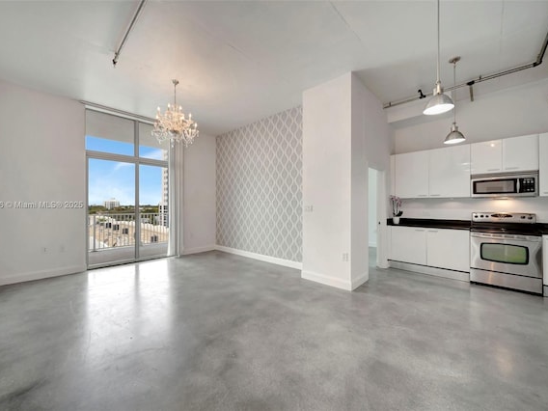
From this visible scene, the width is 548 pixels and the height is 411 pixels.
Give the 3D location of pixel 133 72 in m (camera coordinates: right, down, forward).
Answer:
(-2.13, -2.01, 3.42)

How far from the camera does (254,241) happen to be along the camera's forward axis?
563 cm

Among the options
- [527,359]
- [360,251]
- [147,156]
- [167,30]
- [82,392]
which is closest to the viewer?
[82,392]

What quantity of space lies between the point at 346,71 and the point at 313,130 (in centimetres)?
97

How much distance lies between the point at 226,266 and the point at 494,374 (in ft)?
13.3

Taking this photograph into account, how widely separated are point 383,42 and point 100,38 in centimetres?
342

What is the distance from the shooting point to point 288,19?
248 cm

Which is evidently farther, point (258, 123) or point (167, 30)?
point (258, 123)

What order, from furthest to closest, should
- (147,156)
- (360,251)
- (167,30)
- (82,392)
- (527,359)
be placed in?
1. (147,156)
2. (360,251)
3. (167,30)
4. (527,359)
5. (82,392)

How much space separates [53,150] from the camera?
13.5 feet

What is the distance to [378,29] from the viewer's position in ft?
8.68

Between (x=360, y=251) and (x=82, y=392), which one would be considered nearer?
(x=82, y=392)

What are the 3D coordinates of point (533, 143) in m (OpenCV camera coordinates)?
(3.93, -0.95, 3.62)

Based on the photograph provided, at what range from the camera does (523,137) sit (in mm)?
3685

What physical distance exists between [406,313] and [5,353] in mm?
4062

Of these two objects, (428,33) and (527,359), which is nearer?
(527,359)

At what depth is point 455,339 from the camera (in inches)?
90.2

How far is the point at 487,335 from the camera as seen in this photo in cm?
236

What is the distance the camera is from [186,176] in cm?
605

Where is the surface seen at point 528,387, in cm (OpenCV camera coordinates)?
(182, 131, 171)

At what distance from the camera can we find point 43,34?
262 cm

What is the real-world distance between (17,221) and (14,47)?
2.68 metres

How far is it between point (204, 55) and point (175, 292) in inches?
133
